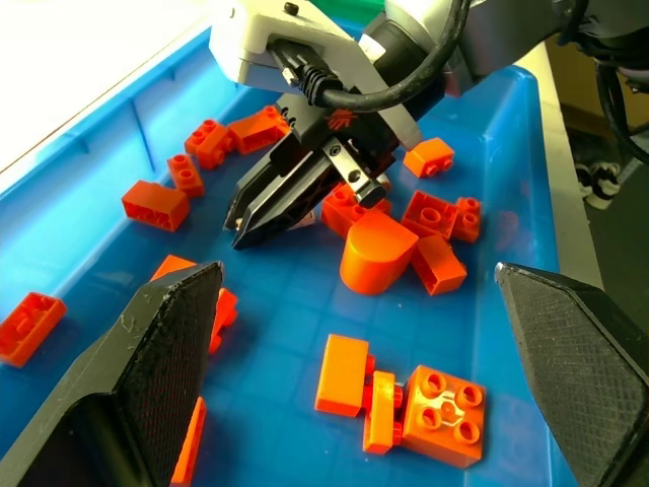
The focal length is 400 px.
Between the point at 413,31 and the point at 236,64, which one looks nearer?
the point at 236,64

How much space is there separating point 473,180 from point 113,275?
24.1cm

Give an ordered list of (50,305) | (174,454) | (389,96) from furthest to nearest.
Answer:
(50,305) > (389,96) > (174,454)

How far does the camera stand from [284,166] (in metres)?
0.219

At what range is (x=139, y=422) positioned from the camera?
0.061m

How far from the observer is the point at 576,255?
26.0 centimetres

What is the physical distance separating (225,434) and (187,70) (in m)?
0.209

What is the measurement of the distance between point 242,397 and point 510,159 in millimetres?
215

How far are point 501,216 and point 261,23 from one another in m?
0.172

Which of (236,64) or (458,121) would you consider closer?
(236,64)

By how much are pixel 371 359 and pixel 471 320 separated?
0.066 meters

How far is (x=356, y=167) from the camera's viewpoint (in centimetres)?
17.6

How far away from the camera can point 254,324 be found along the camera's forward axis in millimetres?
198

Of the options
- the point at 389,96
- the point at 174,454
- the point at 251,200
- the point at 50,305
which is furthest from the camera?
the point at 251,200

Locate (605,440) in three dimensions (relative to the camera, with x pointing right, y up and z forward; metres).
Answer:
(0.044, -0.030, 0.061)

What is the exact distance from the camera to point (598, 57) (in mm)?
202

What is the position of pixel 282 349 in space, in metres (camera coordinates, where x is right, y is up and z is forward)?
(-0.019, -0.050, 0.191)

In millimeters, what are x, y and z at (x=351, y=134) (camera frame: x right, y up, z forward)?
(13, 50, 181)

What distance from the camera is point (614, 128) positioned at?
228 millimetres

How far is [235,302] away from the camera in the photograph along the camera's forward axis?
8.04 inches

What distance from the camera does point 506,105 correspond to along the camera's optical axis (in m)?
0.307

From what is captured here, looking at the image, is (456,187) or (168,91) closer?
(168,91)

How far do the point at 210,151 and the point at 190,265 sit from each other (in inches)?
3.58
